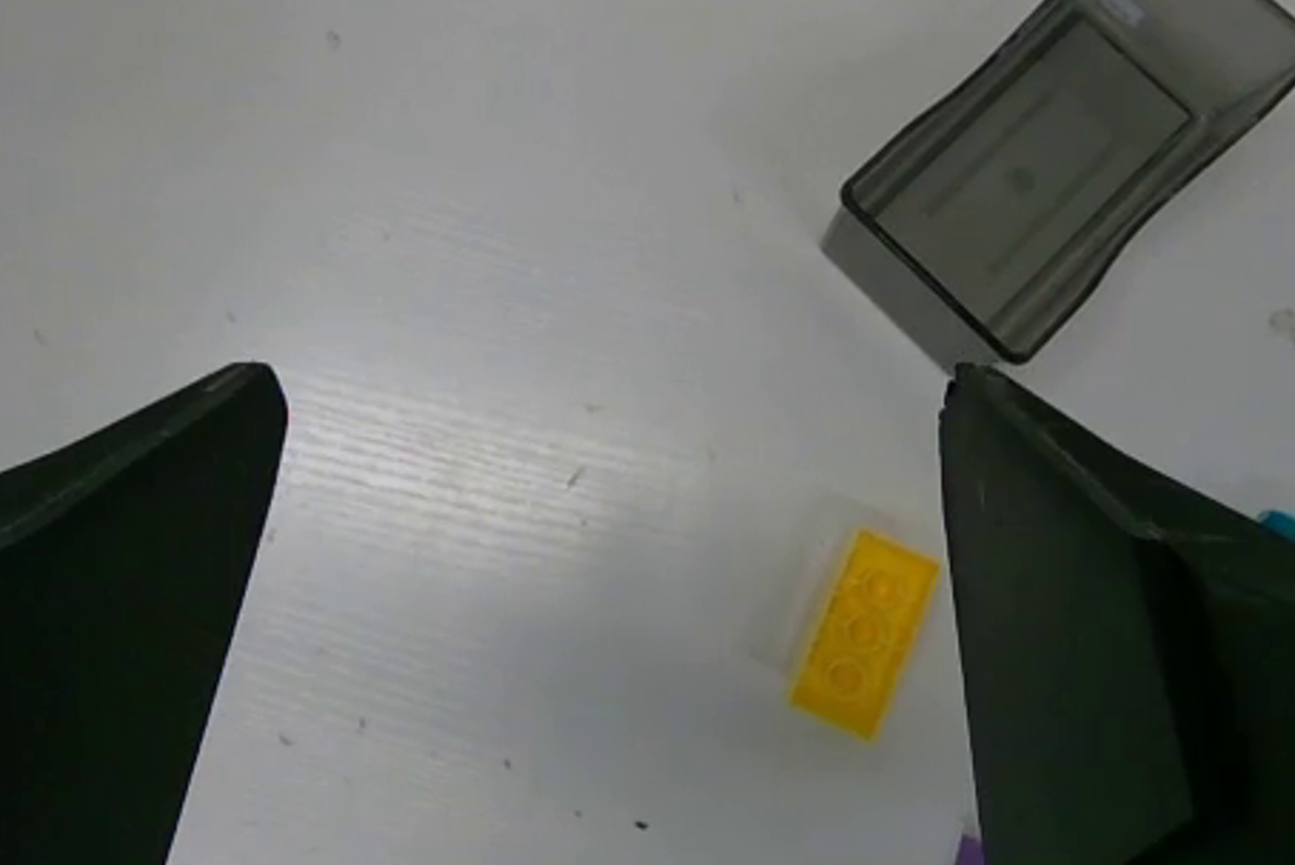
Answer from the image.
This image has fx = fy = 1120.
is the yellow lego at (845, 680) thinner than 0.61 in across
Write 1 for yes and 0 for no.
0
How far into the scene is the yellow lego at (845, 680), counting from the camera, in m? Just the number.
0.367
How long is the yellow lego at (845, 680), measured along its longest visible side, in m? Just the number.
0.061
